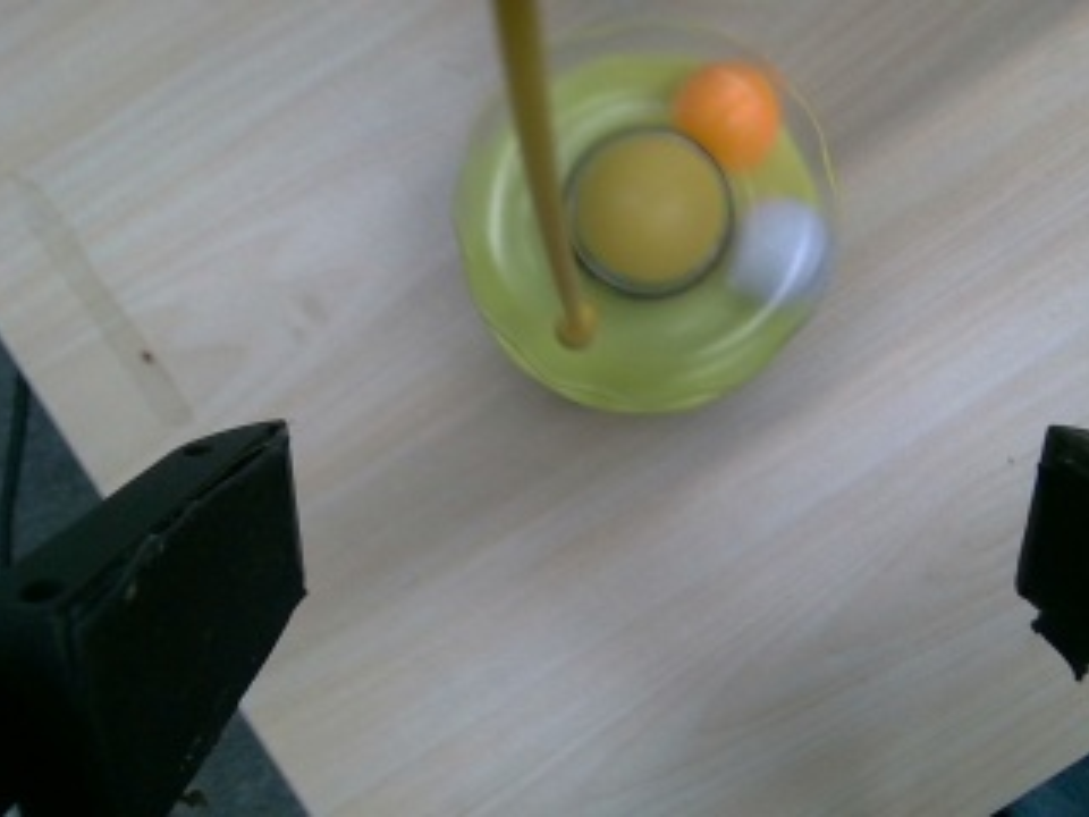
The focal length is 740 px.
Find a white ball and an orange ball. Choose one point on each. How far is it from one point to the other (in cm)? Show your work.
White ball: at (781, 253), depth ≈ 16.3 cm
Orange ball: at (726, 114), depth ≈ 15.3 cm
Gap in the image plane ≈ 3.0 cm
Depth gap = 16.3 - 15.3 = 1.0 cm
Distance = √(gap in the image plane² + depth gap²) = √(3.0² + 1.0²) = 3.2 cm
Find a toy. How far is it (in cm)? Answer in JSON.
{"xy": [644, 229], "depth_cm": 15.4}
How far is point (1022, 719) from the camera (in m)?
0.218
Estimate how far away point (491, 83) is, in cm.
21.6
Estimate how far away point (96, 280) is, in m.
0.219
